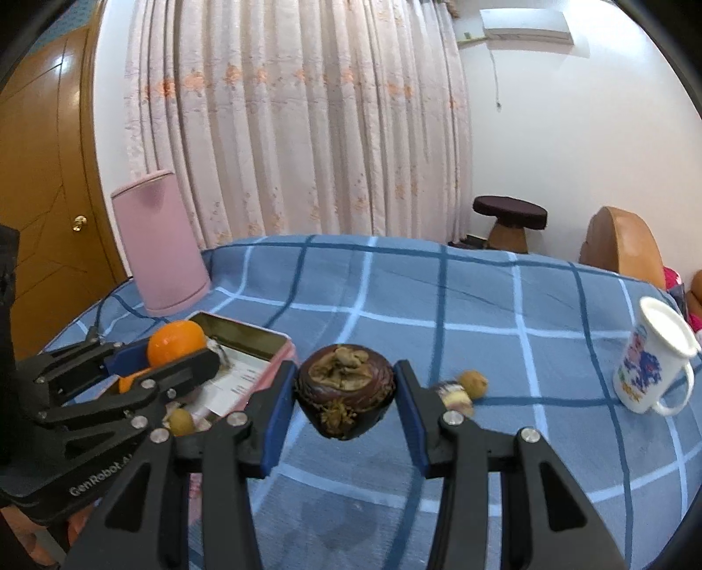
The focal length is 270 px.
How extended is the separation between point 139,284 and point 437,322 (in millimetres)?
467

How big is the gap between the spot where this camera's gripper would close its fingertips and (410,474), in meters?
0.108

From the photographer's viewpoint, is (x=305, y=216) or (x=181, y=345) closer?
(x=181, y=345)

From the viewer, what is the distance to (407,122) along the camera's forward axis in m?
1.452

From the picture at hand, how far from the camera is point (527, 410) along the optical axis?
184 mm

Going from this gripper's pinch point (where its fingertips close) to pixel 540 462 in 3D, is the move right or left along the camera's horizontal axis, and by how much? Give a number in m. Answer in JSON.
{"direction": "right", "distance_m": 0.054}

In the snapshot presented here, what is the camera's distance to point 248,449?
0.065 meters

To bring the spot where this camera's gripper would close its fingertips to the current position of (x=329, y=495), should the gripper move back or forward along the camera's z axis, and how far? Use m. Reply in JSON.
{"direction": "forward", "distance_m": 0.024}

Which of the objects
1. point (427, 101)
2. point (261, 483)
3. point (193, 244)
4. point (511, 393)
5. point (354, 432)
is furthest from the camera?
point (427, 101)

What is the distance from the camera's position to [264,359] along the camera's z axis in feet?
0.921

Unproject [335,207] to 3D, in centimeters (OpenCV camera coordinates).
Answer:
(-3.8, -49.6, 136.8)

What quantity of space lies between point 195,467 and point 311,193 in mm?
1297

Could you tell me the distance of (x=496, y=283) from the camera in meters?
0.311

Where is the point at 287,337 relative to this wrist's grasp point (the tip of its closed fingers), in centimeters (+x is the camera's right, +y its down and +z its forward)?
(-5.1, -0.3, 10.9)

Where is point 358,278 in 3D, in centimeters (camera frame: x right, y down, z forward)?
(2.2, -3.0, 37.2)

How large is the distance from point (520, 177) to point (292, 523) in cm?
260.2

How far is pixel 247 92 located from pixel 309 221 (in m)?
0.705

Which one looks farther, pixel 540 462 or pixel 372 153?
pixel 372 153

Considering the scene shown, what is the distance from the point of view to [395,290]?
0.349m

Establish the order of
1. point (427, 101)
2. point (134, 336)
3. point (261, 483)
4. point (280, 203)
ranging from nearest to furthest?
point (261, 483)
point (134, 336)
point (280, 203)
point (427, 101)

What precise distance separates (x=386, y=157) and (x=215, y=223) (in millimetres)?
1050

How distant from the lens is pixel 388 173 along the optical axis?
1486 mm

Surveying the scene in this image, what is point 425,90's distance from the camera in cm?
145.7

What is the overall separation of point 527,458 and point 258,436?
0.078 m

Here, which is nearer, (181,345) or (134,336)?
(181,345)

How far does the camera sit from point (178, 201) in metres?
0.356

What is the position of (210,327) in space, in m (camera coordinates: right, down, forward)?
(-0.164, 0.033, 0.305)
